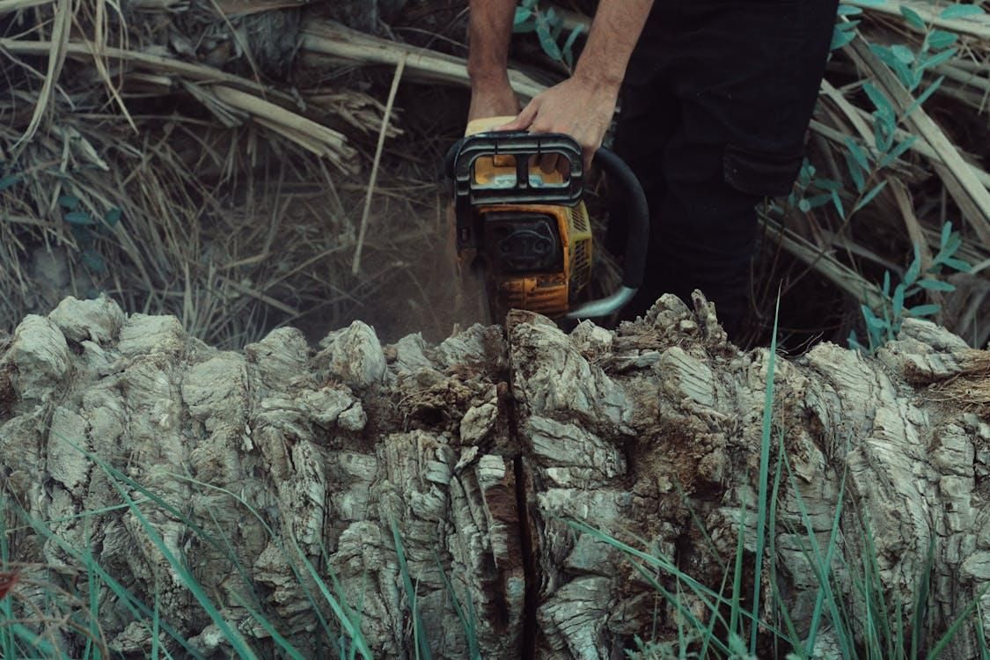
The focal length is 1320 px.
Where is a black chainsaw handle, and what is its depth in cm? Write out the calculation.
Pixel: (624, 189)
Endpoints: (464, 137), (648, 235)
Size in pixels = √((648 − 464)² + (235 − 137)²) = 208 px
True size ≈ 27.0 cm
Depth = focal length × true size ÷ size in pixels = 1320 × 27.0 ÷ 208 = 171.3 cm
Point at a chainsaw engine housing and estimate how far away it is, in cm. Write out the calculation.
Pixel: (537, 220)
Endpoints: (464, 138), (616, 311)
Size in pixels = √((616 − 464)² + (311 − 138)²) = 230 px
True size ≈ 29.4 cm
Depth = focal length × true size ÷ size in pixels = 1320 × 29.4 ÷ 230 = 168.7 cm
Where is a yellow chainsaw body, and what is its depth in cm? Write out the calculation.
Pixel: (568, 233)
Endpoints: (494, 117), (555, 317)
Size in pixels = √((555 − 494)² + (317 − 117)²) = 209 px
True size ≈ 27.5 cm
Depth = focal length × true size ÷ size in pixels = 1320 × 27.5 ÷ 209 = 173.7 cm
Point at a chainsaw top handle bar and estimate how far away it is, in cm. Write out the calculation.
Pixel: (553, 193)
Endpoints: (458, 142), (648, 232)
Size in pixels = √((648 − 458)² + (232 − 142)²) = 210 px
True size ≈ 26.1 cm
Depth = focal length × true size ÷ size in pixels = 1320 × 26.1 ÷ 210 = 164.1 cm
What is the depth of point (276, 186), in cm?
220.5
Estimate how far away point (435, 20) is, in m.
2.165
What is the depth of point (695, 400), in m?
1.247
